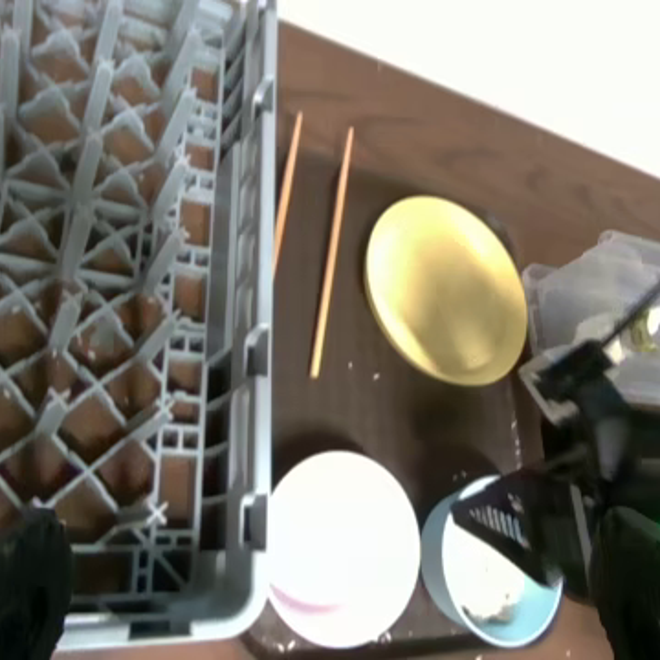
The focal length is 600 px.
Where along the depth axis is the grey dish rack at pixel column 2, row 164, counting from the camera?
(A) 65.1 centimetres
(B) 37.9 centimetres
Answer: (B) 37.9 centimetres
Does aligning the hand with the grey dish rack involve moving right?
(A) Yes
(B) No
Answer: (B) No
Are my finger tips less than 90 centimetres off from the light blue bowl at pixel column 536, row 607?
(A) Yes
(B) No
Answer: (A) Yes
